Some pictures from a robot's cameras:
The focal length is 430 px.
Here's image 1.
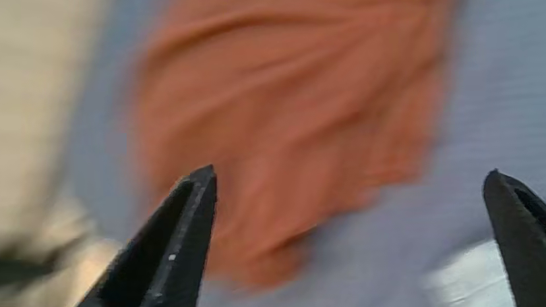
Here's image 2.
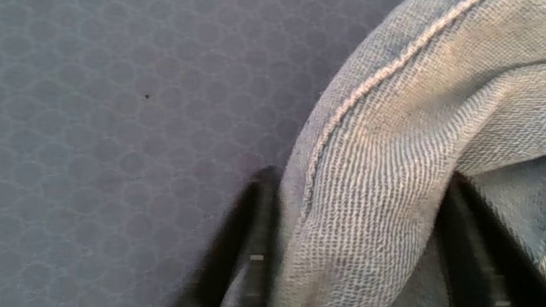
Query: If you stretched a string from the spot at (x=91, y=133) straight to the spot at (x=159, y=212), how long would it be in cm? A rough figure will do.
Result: 3 cm.
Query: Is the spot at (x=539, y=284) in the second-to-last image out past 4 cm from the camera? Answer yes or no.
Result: Yes.
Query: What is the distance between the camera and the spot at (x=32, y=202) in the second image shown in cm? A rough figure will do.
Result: 13 cm.
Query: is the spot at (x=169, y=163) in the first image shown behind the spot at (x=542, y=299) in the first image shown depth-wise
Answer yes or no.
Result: Yes.
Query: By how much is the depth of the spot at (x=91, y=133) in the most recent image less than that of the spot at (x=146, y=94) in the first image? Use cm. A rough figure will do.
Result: 27 cm.
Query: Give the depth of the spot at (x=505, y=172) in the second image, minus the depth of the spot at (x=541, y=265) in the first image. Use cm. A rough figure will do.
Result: 3 cm.
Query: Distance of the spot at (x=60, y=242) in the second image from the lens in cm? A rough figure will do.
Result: 13 cm.
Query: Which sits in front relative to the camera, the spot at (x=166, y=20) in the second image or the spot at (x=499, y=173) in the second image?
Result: The spot at (x=499, y=173) in the second image.
